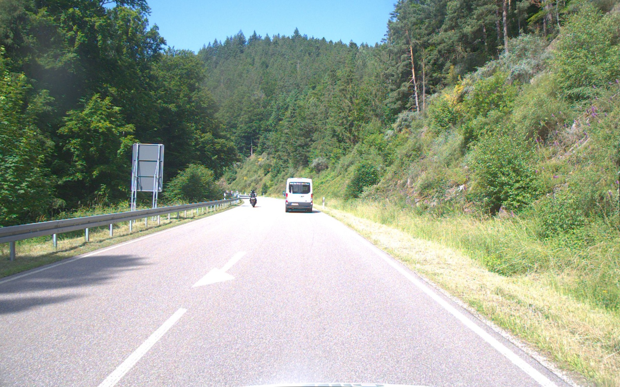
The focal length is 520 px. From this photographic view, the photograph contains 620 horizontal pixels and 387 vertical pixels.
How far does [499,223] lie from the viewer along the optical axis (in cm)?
1563

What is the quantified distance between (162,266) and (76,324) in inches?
179

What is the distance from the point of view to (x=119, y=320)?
6233mm

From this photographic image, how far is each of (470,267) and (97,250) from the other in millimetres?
9360

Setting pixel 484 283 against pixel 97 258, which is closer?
pixel 484 283

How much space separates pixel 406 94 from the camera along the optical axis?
7986cm

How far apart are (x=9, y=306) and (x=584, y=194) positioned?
40.3ft

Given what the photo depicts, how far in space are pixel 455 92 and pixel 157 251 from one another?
106 ft

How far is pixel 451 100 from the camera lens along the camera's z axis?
40.6 m

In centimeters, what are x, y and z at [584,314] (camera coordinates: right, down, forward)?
(333, 146, 643)

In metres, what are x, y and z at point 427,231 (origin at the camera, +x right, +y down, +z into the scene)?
(3.83, 1.32, 17.82)

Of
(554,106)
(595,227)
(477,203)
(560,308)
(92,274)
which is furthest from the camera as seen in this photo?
(554,106)

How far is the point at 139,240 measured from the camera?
16.4 m

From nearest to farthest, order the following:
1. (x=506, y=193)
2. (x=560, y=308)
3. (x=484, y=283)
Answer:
(x=560, y=308), (x=484, y=283), (x=506, y=193)

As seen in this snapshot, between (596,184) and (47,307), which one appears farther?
(596,184)

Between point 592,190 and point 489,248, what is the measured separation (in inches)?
112

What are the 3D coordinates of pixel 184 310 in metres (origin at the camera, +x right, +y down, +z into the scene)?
(-1.68, 1.47, 6.70)

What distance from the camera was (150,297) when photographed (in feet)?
25.0

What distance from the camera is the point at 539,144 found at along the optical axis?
18.8 m

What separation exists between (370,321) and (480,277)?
12.8ft

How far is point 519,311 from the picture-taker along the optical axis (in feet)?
22.1

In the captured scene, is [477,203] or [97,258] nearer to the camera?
[97,258]

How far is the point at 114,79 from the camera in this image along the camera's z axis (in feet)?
139
